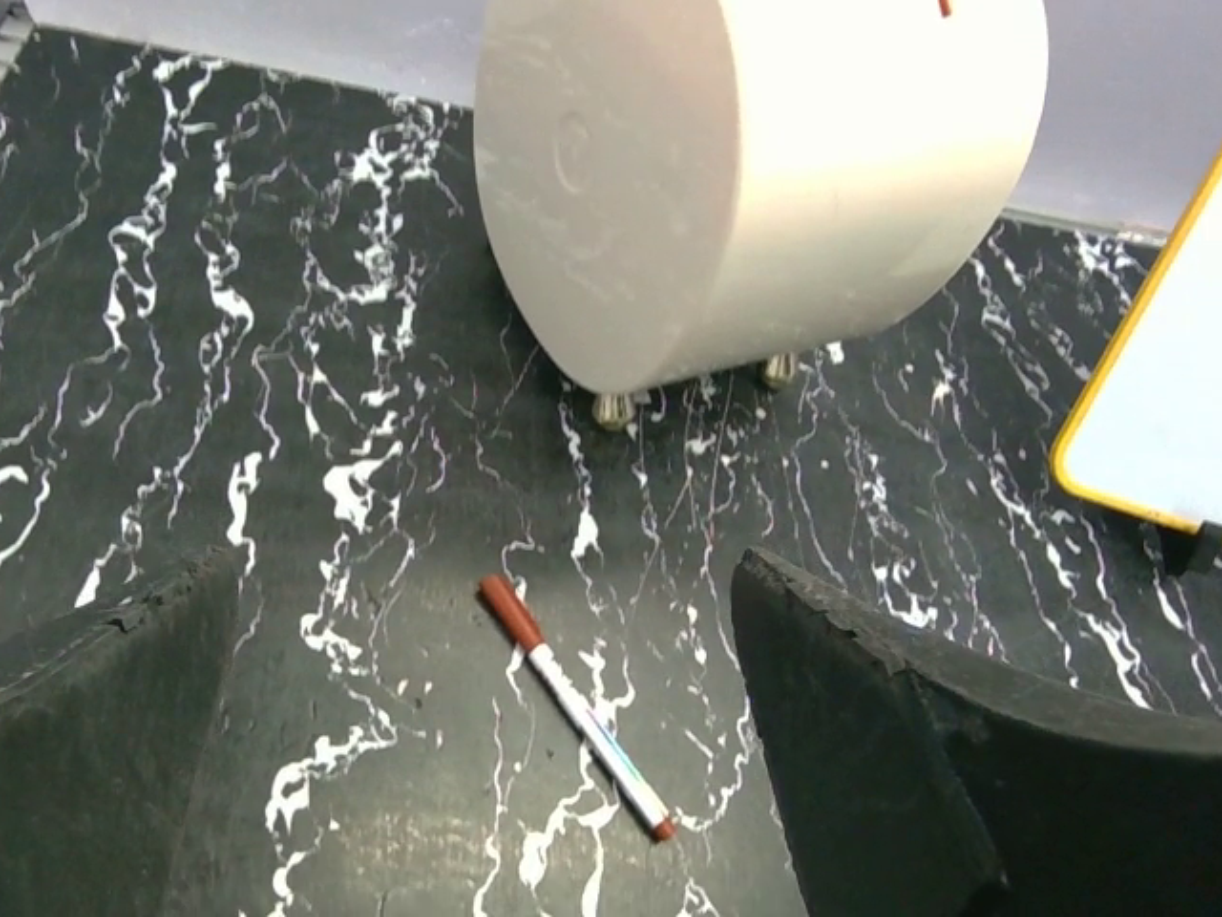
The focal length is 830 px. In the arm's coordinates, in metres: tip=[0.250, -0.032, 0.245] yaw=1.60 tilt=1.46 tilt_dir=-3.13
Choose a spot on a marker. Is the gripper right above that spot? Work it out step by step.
Marker: at (501, 597)
Spot straight below the gripper: (366, 816)
Gap right in the image ≈ 0.056 m
Gap up in the image ≈ 0.100 m
Image right, in the arm's axes = (cos(yaw), sin(yaw)) = (cos(1.60), sin(1.60)) = (-0.029, 1.000)
Image up, in the arm's axes = (-sin(yaw), cos(yaw)) = (-1.000, -0.029)
Move = gap right × image right + gap up × image up = 0.056 × (-0.029, 1.000) + 0.100 × (-1.000, -0.029) = (-0.102, 0.053) m
Target = tip + move = (0.250, -0.032) + (-0.102, 0.053) = (0.148, 0.021) m
Length of the move = √((-0.102)² + 0.053²) = 0.115 m
Lined up (within 0.02 m)? 0.115 ≥ 0.02, so no
